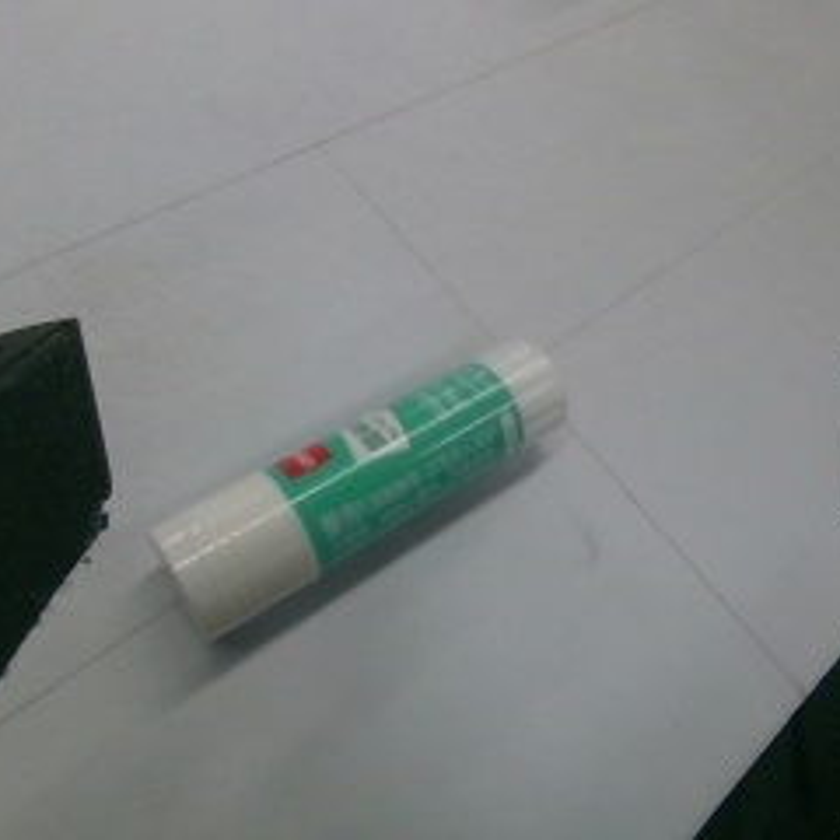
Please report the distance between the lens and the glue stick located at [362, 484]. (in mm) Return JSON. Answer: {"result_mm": 157}
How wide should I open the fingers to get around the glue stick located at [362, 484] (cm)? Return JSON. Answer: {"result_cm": 2.5}
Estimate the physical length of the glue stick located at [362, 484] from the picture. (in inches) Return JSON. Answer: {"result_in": 3.7}
